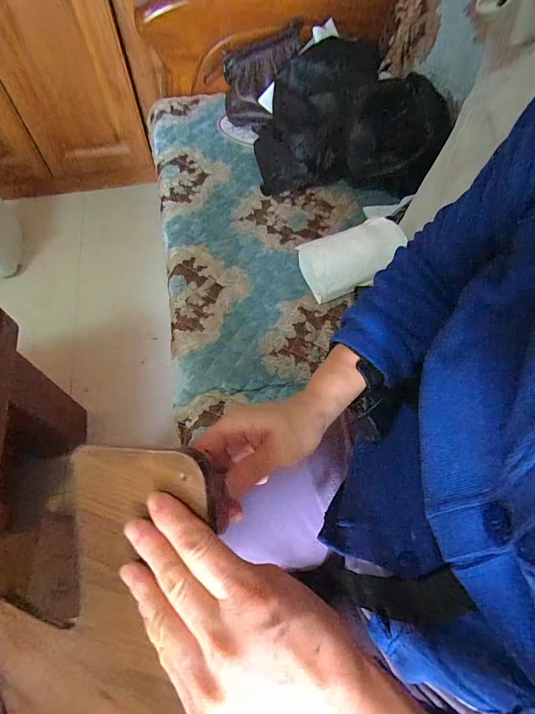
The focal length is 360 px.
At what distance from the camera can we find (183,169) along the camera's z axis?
0.882 metres

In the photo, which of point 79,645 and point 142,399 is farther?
point 142,399

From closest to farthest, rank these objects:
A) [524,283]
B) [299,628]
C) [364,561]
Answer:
1. [299,628]
2. [524,283]
3. [364,561]

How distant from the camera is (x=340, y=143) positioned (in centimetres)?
79.1

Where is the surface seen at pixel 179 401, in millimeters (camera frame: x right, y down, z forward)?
(-150, 75, 617)

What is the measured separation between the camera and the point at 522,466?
0.642 feet

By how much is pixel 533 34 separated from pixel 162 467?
28.11 inches

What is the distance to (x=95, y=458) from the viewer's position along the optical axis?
0.851ft

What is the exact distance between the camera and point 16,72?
3.451 ft

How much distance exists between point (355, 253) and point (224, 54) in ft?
1.968

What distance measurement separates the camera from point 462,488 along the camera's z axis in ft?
0.796

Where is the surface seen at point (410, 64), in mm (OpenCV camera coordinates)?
(361, -737, 915)

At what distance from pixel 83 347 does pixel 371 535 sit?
947 millimetres

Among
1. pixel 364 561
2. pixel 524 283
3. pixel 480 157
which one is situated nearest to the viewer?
pixel 524 283

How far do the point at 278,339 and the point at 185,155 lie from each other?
589mm

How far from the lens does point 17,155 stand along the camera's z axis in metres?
1.278

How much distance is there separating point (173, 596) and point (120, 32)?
55.53 inches

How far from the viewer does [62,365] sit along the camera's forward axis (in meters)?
0.978

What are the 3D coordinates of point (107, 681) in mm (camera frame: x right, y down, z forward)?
(-113, 229, 256)

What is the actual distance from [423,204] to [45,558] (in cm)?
93.1

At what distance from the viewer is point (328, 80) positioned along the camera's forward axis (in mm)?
902

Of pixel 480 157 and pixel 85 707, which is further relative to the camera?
pixel 480 157

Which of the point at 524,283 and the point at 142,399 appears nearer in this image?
the point at 524,283
